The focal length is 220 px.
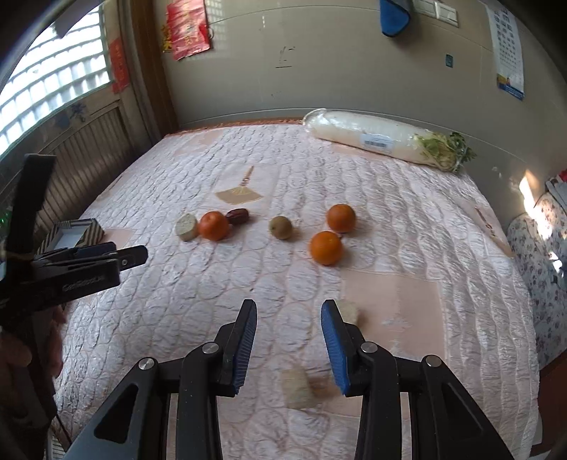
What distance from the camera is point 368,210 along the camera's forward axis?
0.843 ft

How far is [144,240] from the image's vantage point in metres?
0.259

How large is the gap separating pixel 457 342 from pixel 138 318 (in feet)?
1.025

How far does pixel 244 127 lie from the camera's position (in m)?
0.503

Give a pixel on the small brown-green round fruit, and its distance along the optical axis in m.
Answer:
(281, 227), 0.224 m

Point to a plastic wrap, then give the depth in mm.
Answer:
(382,140), 317 mm

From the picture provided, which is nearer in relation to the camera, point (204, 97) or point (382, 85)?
point (382, 85)

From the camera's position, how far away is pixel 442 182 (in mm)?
290

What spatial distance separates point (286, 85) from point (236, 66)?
195 mm

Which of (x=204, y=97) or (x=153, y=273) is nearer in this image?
(x=153, y=273)

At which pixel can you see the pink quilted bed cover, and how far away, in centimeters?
(389, 219), 24.3 centimeters

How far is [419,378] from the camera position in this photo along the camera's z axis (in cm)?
5.8

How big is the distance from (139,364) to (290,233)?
0.189 metres

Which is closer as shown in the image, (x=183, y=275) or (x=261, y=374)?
(x=261, y=374)

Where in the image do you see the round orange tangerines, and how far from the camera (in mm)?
(326,247), 197 mm

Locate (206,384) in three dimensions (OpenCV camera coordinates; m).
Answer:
(-0.025, 0.042, 0.057)

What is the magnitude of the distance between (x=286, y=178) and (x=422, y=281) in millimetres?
237

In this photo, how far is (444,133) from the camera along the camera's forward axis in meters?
0.552

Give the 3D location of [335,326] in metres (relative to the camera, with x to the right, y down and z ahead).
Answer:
(0.023, 0.033, 0.092)

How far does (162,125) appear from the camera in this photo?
65.8 centimetres

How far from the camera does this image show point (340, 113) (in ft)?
1.132

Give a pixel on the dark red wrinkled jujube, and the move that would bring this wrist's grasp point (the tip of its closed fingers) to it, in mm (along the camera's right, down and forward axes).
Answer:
[239,216], offset (-55, -78, 123)
